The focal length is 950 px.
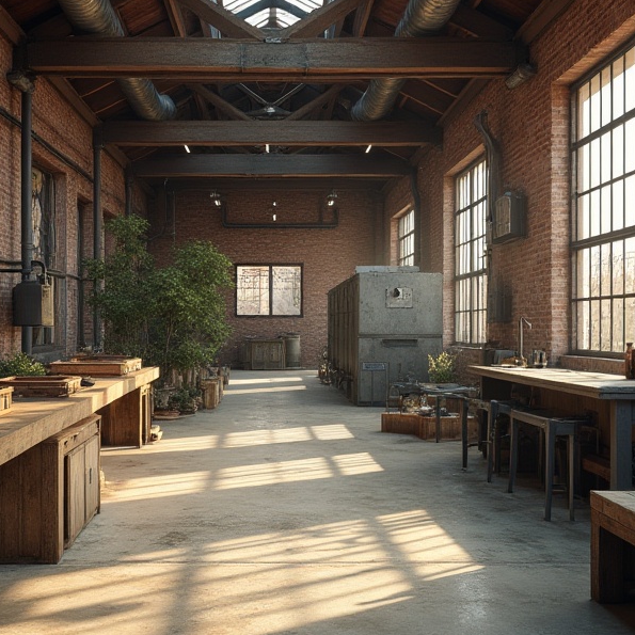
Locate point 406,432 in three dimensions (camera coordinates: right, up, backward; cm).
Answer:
(107, -139, -1184)

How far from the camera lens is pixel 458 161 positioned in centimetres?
1458

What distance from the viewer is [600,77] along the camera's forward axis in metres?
9.23

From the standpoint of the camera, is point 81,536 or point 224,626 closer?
point 224,626

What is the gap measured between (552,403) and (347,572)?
435 centimetres

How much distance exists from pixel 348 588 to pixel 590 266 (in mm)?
5426

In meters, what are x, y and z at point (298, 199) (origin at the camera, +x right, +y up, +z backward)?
(-0.49, 3.04, -24.33)

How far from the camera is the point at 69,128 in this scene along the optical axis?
13.4 m

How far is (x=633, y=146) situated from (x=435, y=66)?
3.10m

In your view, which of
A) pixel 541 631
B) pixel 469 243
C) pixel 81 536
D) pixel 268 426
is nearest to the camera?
pixel 541 631

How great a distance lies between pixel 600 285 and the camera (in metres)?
9.24

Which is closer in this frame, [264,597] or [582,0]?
[264,597]

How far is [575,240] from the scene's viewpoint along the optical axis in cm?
990

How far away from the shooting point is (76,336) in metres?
14.8

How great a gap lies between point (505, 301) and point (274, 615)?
7729 millimetres

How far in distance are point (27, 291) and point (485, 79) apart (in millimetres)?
6445

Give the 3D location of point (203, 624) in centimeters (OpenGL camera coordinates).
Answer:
(-52, -140, -446)

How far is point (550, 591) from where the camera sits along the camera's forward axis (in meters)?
5.08

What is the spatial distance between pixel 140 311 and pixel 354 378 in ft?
13.0

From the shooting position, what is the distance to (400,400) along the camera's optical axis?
1339 cm

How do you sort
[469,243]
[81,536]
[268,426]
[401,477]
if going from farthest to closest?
[469,243]
[268,426]
[401,477]
[81,536]

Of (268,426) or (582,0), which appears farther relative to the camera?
(268,426)

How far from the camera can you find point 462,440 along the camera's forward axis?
9.35m
